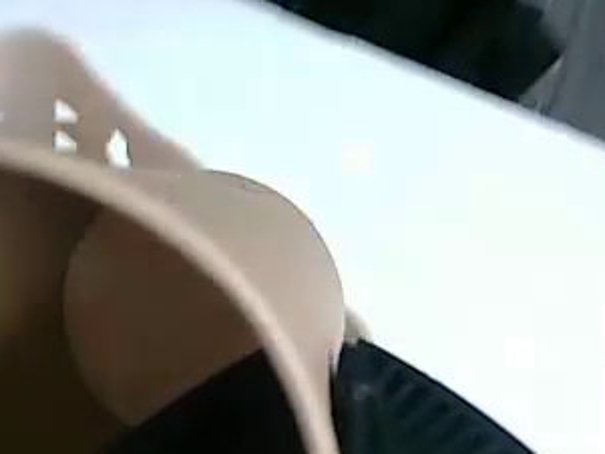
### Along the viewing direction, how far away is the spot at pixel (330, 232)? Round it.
44 cm.

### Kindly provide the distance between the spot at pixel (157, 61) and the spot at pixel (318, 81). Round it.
8 cm.

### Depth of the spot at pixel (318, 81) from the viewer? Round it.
48 cm.

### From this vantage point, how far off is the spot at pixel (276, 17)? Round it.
50 cm.

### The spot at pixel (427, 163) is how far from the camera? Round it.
47 cm.

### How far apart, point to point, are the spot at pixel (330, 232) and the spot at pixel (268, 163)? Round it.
5 cm.

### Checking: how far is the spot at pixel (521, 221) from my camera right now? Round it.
46 cm.

